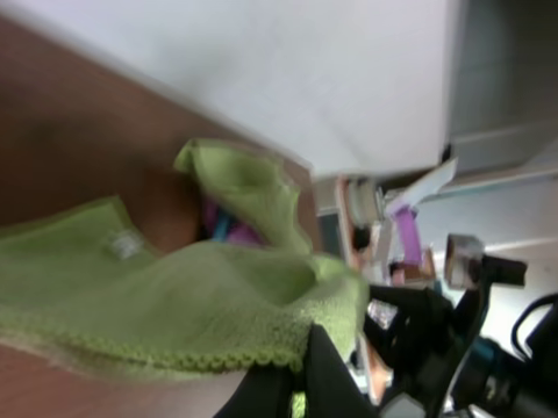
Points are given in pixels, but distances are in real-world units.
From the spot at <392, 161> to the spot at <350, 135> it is 44.6 centimetres.
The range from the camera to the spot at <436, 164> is 146.8 centimetres.
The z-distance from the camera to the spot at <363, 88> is 66.6 centimetres.
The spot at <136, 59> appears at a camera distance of 43.5 centimetres.
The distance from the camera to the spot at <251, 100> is 60.4 centimetres.
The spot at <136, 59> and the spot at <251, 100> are 20.6 centimetres apart.
